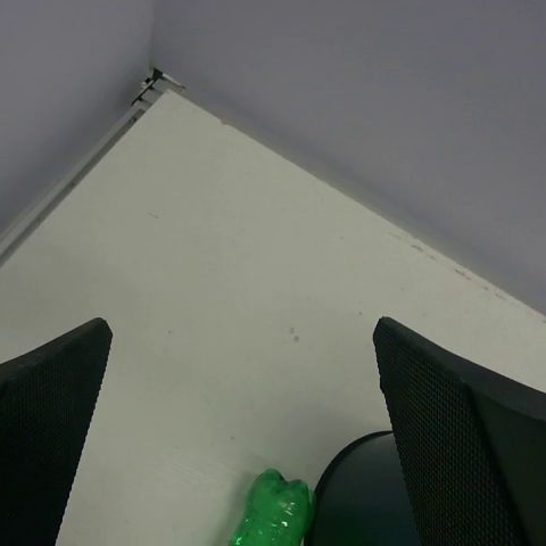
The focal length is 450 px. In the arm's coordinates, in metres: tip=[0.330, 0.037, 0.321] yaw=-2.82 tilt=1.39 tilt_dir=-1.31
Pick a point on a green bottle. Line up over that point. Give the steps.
Green bottle: pixel (274, 514)
Where the gripper would land: (141, 470)
Error right in the picture ≈ 0.111 m
Error up in the picture ≈ -0.037 m
Picture right, in the arm's axes = (cos(yaw), sin(yaw)) = (cos(-2.82), sin(-2.82)) = (-0.949, -0.316)
Picture up, in the arm's axes = (-sin(yaw), cos(yaw)) = (0.316, -0.949)
Move = error right * picture right + error up * picture up = 0.111 * (-0.949, -0.316) + (-0.037) * (0.316, -0.949) = (-0.117, 0.000) m
Goal = tip + move = (0.330, 0.037) + (-0.117, 0.000) = (0.213, 0.037) m
Distance to move = sqrt((-0.117)^2 + 0.000^2) = 0.117 m
Lined up already (within 0.02 m)? 0.117 >= 0.02, so no
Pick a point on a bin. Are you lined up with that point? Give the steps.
Bin: pixel (362, 501)
Where the gripper would land: (141, 470)
Error right in the picture ≈ 0.173 m
Error up in the picture ≈ -0.028 m
Picture right, in the arm's axes = (cos(yaw), sin(yaw)) = (cos(-2.82), sin(-2.82)) = (-0.949, -0.316)
Picture up, in the arm's axes = (-sin(yaw), cos(yaw)) = (0.316, -0.949)
Move = error right * picture right + error up * picture up = 0.173 * (-0.949, -0.316) + (-0.028) * (0.316, -0.949) = (-0.173, -0.028) m
Goal = tip + move = (0.330, 0.037) + (-0.173, -0.028) = (0.157, 0.009) m
Distance to move = sqrt((-0.173)^2 + (-0.028)^2) = 0.175 m
Lined up (within 0.02 m)? 0.175 >= 0.02, so no
